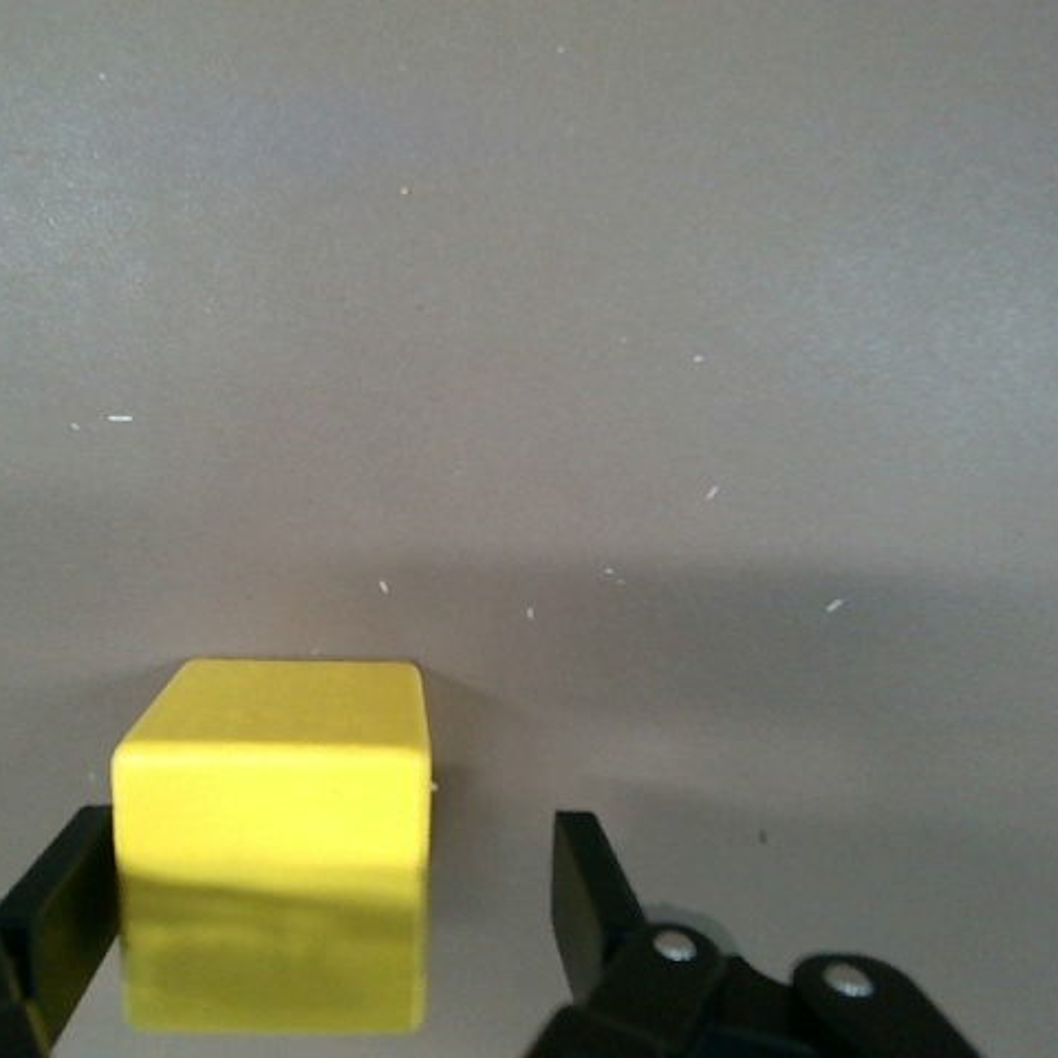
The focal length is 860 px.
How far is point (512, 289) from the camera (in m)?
0.17
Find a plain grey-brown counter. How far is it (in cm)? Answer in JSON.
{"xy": [397, 333], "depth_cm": 16.9}
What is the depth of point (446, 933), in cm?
18.7
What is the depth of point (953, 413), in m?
0.17
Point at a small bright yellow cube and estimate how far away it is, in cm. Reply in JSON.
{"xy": [272, 849], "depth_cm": 13.2}
